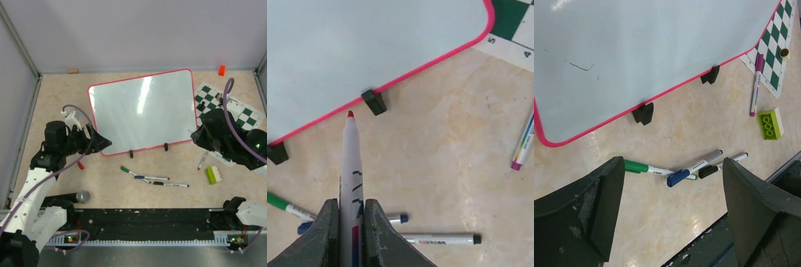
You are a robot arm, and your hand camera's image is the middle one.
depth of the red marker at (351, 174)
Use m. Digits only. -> 0.146
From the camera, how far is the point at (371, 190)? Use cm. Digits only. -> 41.4
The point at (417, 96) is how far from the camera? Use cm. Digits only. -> 39.5
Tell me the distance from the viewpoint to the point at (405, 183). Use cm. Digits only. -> 40.0
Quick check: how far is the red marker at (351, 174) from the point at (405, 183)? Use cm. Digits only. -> 25.8
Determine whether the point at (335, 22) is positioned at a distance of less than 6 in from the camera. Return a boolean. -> False
